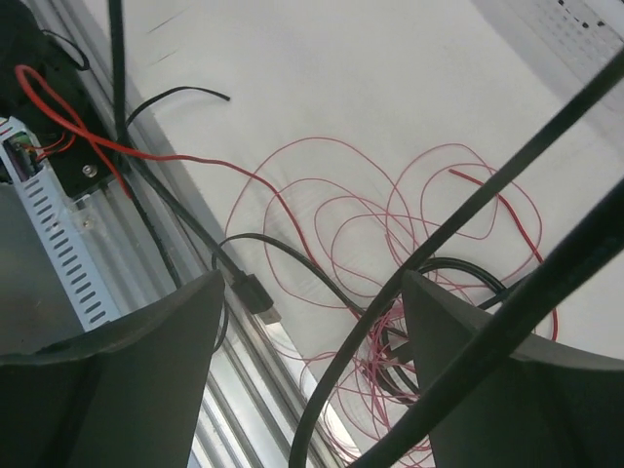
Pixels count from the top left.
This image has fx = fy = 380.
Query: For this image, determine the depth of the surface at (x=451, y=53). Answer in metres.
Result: Approx. 0.406 meters.
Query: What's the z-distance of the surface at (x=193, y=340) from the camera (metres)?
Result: Approx. 0.113 meters.
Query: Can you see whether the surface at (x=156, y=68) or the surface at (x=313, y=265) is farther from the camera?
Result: The surface at (x=156, y=68).
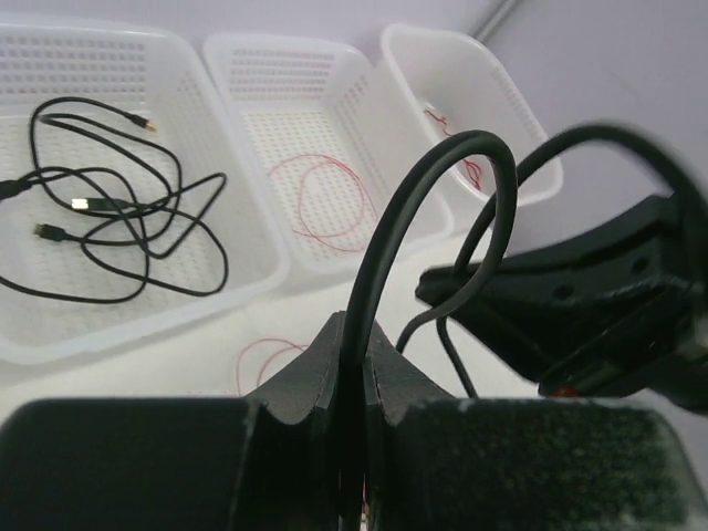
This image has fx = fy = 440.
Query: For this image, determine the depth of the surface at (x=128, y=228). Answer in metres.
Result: Approx. 0.485 meters.
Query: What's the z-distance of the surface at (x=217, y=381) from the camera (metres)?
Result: Approx. 0.479 meters.
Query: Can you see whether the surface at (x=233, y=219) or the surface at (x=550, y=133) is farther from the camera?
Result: The surface at (x=550, y=133).
